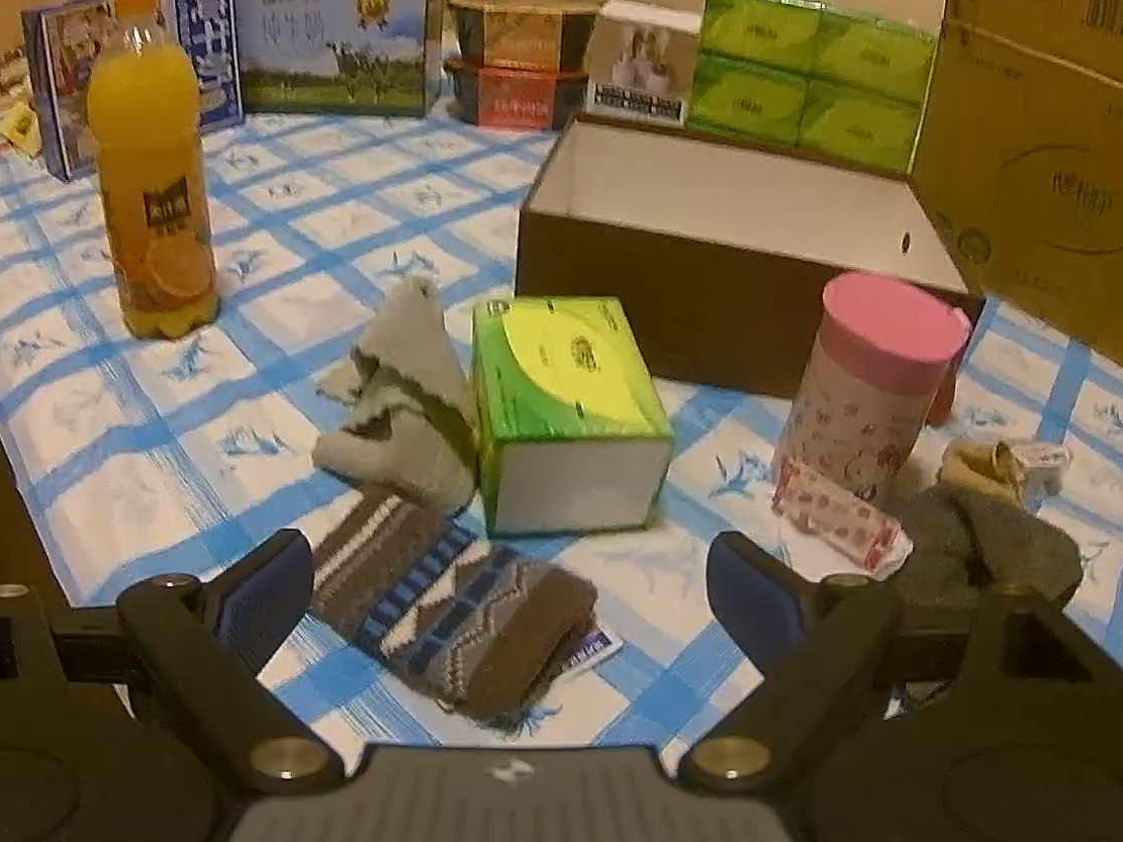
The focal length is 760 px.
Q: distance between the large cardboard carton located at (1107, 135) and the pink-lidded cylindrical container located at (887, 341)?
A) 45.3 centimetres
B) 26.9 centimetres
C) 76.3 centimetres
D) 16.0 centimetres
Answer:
A) 45.3 centimetres
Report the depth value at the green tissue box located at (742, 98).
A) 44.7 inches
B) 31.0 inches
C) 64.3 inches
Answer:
B) 31.0 inches
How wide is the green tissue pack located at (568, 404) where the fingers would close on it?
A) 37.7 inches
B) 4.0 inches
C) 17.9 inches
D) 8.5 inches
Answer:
B) 4.0 inches
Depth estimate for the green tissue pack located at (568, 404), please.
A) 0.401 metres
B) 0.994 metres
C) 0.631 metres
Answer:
A) 0.401 metres
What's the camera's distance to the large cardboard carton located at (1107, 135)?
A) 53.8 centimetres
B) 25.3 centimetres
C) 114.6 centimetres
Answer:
A) 53.8 centimetres
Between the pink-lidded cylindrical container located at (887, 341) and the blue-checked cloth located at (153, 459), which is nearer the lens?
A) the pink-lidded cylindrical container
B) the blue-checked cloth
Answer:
A) the pink-lidded cylindrical container
